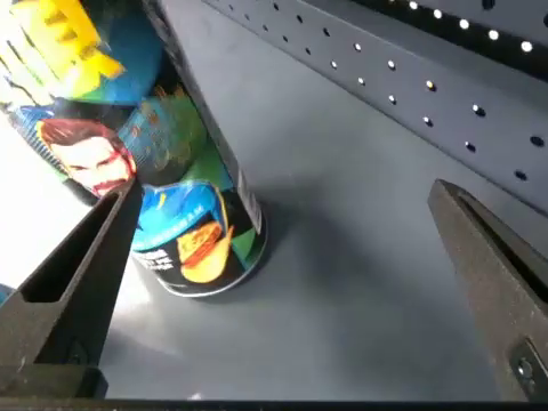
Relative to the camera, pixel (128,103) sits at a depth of 4.5 inches.
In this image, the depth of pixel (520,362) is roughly 3.2 inches.
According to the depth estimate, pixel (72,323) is 2.9 inches from the camera.
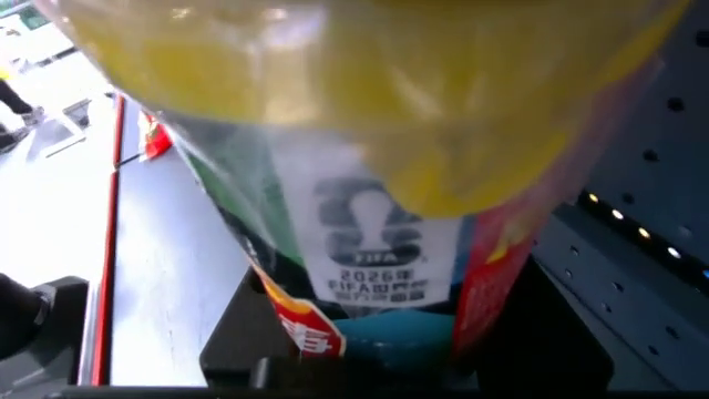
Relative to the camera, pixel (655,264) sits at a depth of 6.1 inches.
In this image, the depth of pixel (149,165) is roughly 15.0 inches.
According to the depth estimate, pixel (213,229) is 11.7 inches from the camera.
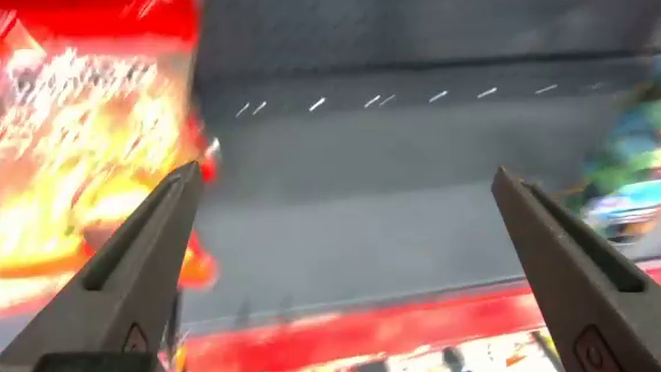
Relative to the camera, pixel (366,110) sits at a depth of 19.6 inches.
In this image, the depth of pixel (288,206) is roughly 13.6 inches.
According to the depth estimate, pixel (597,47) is 21.5 inches from the camera.
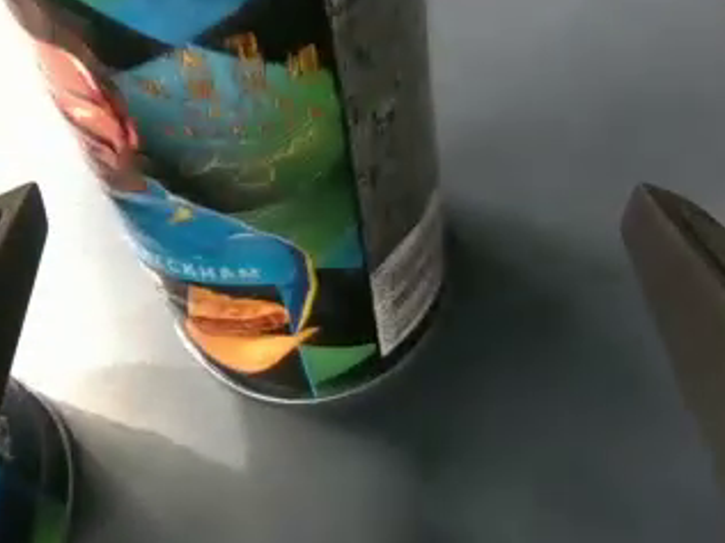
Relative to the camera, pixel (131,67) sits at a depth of 3.5 inches.
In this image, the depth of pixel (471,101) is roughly 8.3 inches.
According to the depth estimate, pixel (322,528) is 6.1 inches from the camera.
